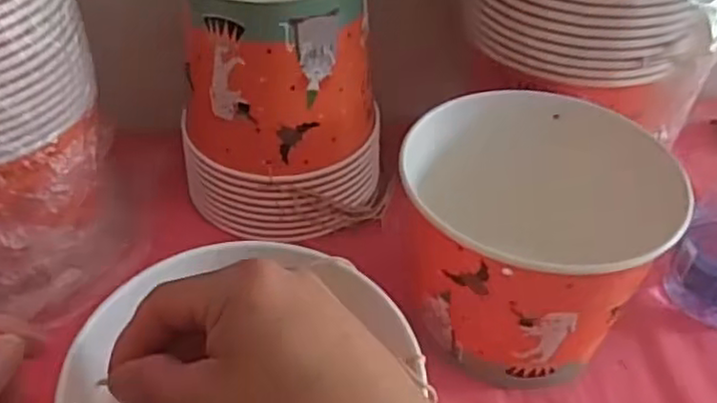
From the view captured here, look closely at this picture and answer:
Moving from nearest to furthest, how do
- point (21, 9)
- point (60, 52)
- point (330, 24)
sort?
point (21, 9) < point (60, 52) < point (330, 24)

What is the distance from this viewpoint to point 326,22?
0.465 m

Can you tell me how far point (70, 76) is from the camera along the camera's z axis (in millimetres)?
430

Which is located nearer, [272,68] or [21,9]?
[21,9]

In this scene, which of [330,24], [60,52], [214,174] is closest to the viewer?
[60,52]

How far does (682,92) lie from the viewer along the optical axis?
0.493 m

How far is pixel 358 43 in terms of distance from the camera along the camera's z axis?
1.620 ft

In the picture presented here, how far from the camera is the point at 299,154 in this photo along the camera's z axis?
0.509m

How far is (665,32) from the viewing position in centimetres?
47.9

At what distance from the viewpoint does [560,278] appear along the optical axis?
389mm

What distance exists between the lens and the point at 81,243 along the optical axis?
493 millimetres

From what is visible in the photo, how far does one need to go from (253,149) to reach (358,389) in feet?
0.946

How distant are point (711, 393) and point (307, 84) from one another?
0.328 meters

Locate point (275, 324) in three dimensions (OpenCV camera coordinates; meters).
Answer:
(-0.031, 0.045, 0.254)

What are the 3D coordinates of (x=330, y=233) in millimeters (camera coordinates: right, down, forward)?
(-23, 26, 568)

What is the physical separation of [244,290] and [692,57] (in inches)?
14.39

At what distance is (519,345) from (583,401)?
6.8 centimetres

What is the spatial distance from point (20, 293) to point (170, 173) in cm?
17.2

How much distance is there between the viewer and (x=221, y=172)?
1.749 ft

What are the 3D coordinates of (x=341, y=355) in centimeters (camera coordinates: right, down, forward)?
(-0.6, 5.5, 25.4)

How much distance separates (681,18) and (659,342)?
0.714 feet

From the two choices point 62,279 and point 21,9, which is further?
point 62,279

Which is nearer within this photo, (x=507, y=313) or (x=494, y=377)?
(x=507, y=313)
